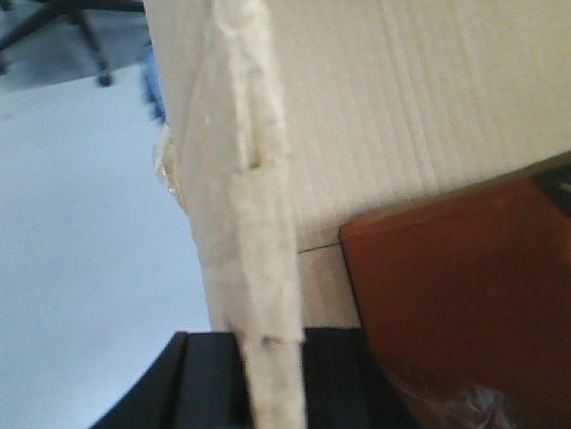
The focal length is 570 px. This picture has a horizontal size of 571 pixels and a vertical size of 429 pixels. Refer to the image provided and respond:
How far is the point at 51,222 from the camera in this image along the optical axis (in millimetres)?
1061

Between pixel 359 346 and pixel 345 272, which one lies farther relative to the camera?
pixel 345 272

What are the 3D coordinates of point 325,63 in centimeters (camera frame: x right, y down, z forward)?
(2.1, -7.8, 29.2)

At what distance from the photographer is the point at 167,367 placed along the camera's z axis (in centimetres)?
9.4

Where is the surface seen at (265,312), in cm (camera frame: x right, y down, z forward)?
(-0.3, 1.5, 8.6)

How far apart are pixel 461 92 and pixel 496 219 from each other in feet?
0.393

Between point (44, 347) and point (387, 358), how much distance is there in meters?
0.961

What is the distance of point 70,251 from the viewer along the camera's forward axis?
105.6 centimetres

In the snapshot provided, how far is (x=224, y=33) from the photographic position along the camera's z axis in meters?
0.084

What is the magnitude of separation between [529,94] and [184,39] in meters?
0.256

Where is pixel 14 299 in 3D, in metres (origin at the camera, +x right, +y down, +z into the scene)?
(-0.505, 0.159, 1.040)

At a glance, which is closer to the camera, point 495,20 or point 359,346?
point 359,346

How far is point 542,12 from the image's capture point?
1.065ft

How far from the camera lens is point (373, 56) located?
0.297 m

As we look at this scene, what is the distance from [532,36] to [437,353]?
0.609 feet

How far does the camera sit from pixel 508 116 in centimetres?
31.2

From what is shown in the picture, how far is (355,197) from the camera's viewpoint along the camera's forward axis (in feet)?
0.946

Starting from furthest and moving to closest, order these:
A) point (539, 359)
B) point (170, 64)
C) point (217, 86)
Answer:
point (539, 359) > point (170, 64) > point (217, 86)

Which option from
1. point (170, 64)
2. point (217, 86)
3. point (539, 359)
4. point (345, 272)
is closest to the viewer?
point (217, 86)

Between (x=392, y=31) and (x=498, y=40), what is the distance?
0.062 meters

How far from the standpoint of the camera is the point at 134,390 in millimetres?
89

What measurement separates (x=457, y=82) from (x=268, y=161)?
25.0cm
